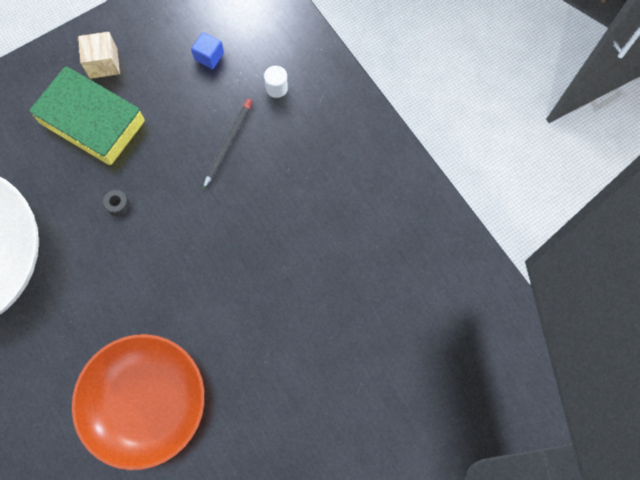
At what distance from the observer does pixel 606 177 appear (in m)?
1.709

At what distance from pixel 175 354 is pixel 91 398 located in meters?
0.101

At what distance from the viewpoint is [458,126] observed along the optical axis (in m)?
1.749

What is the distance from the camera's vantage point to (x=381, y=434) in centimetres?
75.1

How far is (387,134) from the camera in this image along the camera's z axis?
85.7cm

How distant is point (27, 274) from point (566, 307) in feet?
1.804

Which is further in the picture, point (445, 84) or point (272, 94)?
point (445, 84)

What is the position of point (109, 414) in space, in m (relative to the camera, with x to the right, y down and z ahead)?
(-0.229, 0.190, 0.752)

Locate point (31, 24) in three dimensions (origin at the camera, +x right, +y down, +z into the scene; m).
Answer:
(-0.767, -0.573, 1.834)

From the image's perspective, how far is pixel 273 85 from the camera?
84.2 cm

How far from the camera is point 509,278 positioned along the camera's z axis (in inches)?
31.61

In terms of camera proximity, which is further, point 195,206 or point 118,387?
point 195,206

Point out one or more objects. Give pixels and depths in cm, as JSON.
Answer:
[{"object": "pen", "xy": [228, 141], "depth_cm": 84.3}, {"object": "bowl", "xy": [138, 402], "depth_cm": 75.7}]

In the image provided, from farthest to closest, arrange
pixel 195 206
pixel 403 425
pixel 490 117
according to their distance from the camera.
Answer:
pixel 490 117, pixel 195 206, pixel 403 425

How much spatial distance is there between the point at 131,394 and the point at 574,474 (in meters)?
0.484

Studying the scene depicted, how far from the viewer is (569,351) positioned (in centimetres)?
59.8

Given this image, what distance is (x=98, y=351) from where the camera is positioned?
742mm

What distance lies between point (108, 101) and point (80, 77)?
0.049m
